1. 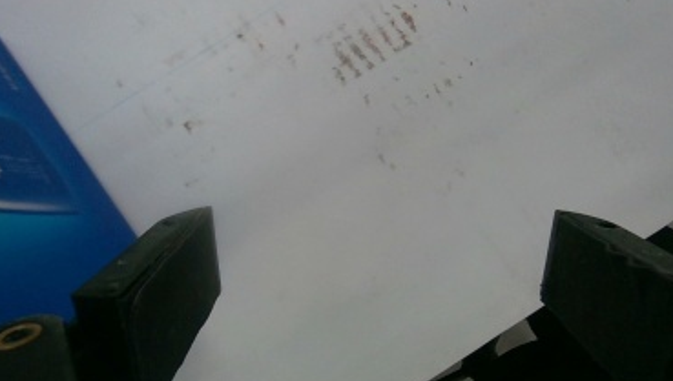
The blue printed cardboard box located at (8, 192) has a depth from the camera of 0.198 m.
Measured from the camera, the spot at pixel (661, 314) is 0.062 m away.
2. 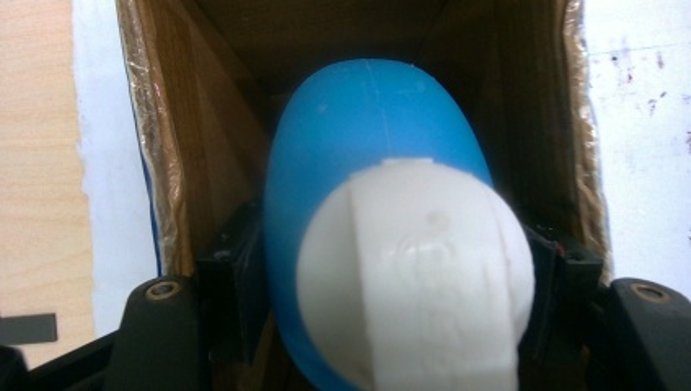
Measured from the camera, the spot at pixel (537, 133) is 0.094 m away.
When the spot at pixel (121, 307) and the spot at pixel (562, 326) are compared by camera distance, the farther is the spot at pixel (121, 307).
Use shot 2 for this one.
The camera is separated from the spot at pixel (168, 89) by 0.083 m.
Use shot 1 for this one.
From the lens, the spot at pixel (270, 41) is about 0.294 m away.
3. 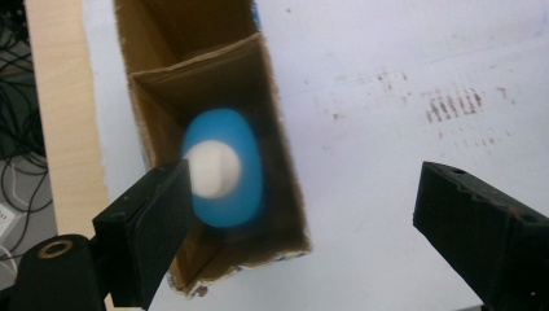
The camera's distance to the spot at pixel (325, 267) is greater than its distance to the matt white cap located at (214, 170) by 0.188 m.
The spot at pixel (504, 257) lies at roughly 0.062 m from the camera.
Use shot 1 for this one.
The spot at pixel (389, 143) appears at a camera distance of 0.297 m.
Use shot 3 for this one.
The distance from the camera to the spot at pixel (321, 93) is 0.360 m.
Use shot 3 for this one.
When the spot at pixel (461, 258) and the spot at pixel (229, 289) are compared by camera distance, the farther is the spot at pixel (229, 289).
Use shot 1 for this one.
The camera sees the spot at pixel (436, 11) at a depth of 0.299 m.
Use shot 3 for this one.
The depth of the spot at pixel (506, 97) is 0.351 m.
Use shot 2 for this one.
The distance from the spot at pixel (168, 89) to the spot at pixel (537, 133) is 0.094 m.
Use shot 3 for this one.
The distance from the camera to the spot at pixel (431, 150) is 0.347 m.
